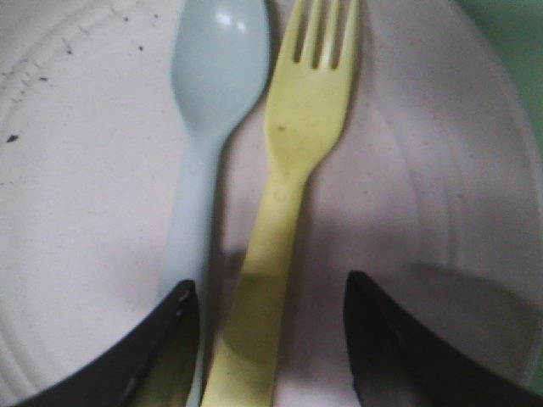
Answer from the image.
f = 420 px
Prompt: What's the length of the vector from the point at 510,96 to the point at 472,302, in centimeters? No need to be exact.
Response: 6 cm

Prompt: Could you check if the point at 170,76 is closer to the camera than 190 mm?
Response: yes

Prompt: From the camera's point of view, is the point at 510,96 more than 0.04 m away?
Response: yes

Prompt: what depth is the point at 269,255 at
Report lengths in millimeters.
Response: 124 mm

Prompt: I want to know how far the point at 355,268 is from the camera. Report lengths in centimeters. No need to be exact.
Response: 13 cm

